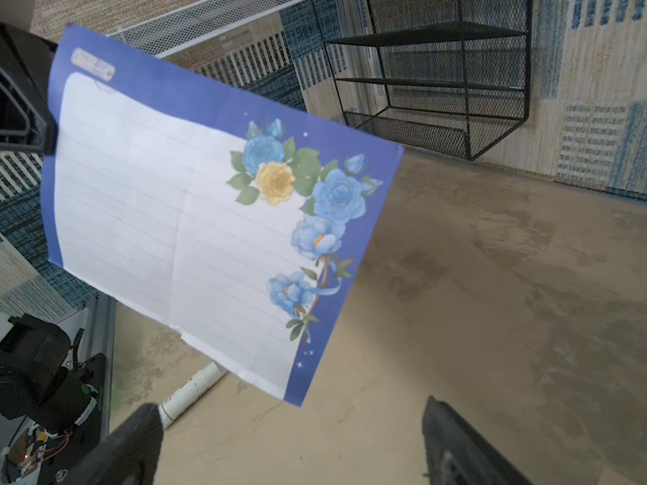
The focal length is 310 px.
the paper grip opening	0.118 metres.
